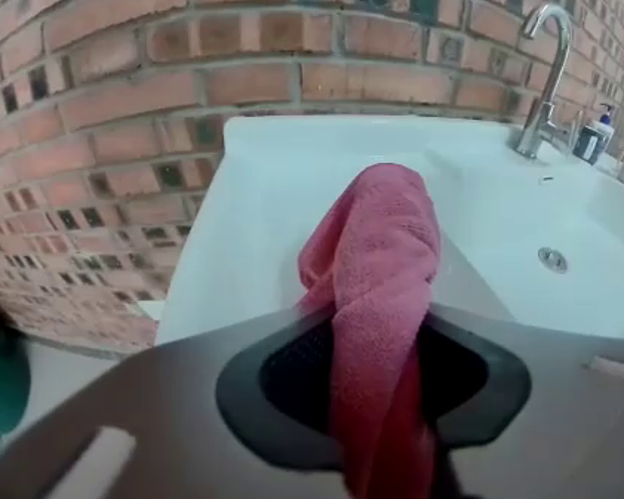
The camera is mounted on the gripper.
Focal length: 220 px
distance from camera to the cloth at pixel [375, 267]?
8.9 centimetres.
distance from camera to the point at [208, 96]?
23.9 centimetres.
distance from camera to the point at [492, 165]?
25.6 centimetres.
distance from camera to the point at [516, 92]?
23.6 centimetres.
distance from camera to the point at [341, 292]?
9.7 centimetres.
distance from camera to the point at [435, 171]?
25.9 centimetres.
